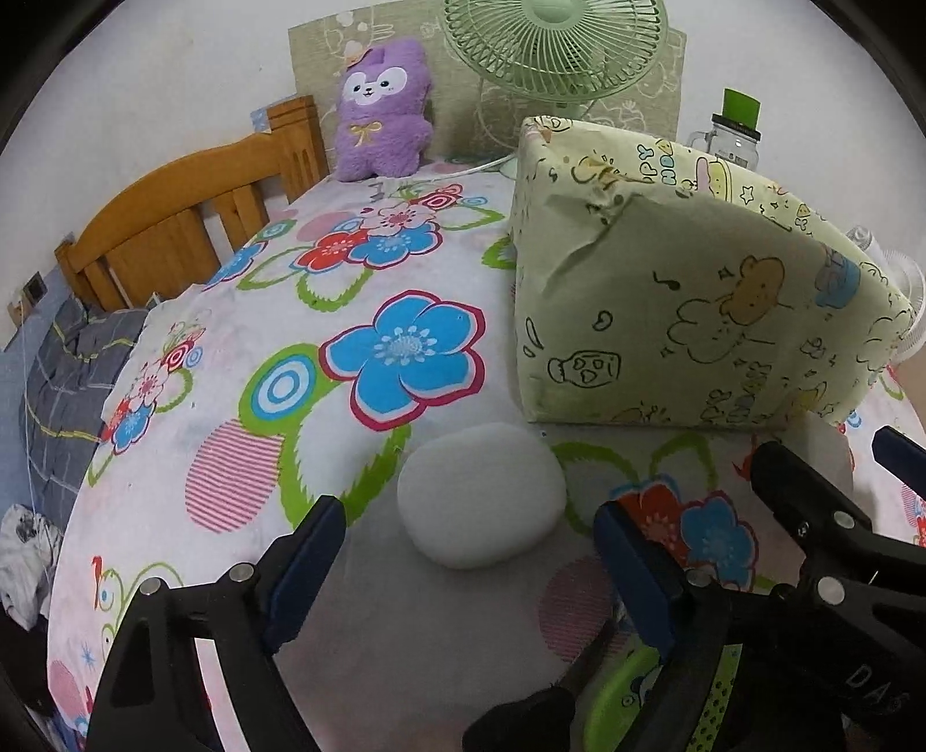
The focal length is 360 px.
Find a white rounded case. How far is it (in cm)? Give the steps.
Location: (482, 496)
Edges: (404, 524), (560, 465)
Span in pixels = sqrt((560 - 404)^2 + (524 - 465)^2) = 167 px
Actual span ≈ 5.4 cm
Depth = focal length * actual span / span in pixels = 360 * 5.4 / 167 = 11.6 cm
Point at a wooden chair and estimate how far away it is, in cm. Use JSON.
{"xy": [186, 220], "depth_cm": 45.9}
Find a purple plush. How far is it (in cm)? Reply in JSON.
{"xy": [382, 110], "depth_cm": 31.6}
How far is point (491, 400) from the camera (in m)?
0.15
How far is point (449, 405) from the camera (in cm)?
15.0
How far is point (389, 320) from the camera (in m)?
0.19
